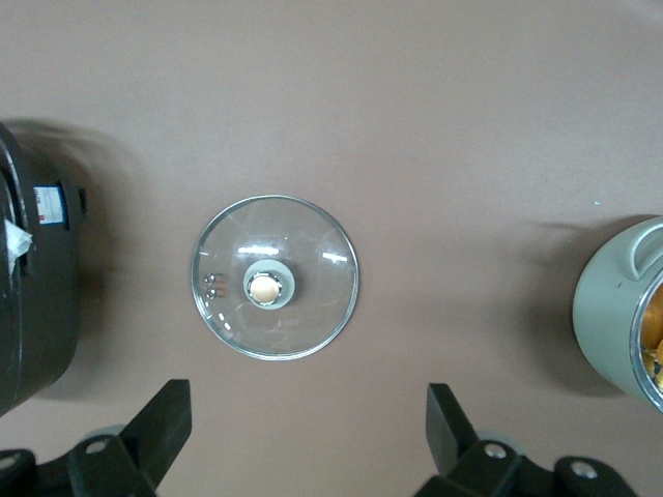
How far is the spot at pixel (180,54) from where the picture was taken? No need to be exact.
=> 54 cm
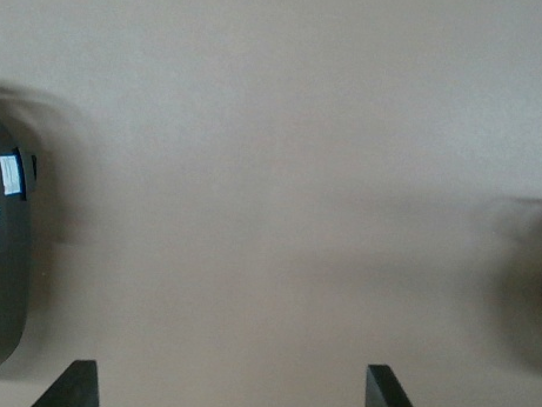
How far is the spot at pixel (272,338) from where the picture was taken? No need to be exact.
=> 63 cm
